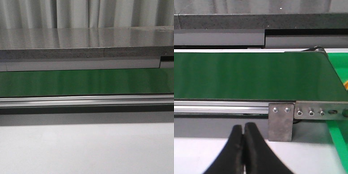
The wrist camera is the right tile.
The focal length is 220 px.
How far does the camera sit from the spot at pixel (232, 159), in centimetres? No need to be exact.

8

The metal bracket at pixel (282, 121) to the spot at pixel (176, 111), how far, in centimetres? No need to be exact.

15

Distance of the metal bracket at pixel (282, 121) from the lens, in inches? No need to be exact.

12

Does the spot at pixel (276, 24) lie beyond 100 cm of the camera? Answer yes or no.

No

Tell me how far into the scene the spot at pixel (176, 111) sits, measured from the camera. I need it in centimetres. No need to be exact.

30

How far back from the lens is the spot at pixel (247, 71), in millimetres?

357

